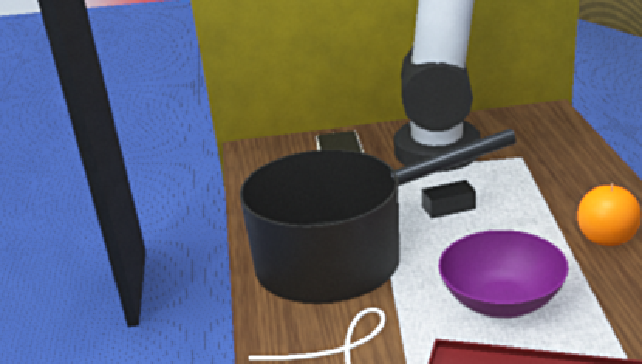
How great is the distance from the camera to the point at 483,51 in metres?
1.477

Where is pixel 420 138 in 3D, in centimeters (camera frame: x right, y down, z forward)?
(15.7, -6.9, 134.5)

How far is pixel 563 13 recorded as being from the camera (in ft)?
4.791

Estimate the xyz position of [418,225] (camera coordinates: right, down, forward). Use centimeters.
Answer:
(13.8, 6.1, 119.9)

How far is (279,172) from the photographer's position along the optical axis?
116.9cm

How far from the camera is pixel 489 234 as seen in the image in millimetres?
1071

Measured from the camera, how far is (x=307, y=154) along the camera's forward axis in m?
1.175

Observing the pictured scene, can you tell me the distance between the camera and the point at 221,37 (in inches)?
55.79

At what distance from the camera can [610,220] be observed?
41.99 inches

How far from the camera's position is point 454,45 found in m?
1.259

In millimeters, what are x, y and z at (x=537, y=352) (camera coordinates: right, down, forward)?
(240, 189, 921)

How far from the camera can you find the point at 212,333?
2.460 metres
